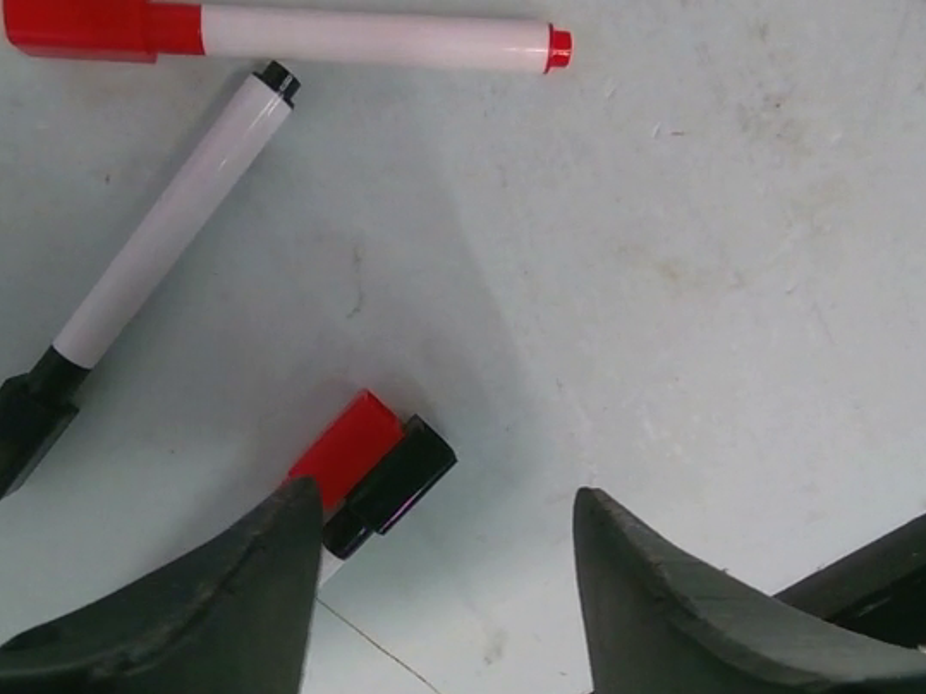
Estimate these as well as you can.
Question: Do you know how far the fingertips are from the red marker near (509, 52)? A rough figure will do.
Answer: 9 centimeters

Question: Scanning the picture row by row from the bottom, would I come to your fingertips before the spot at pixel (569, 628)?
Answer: no

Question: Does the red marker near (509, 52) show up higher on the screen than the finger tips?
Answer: yes

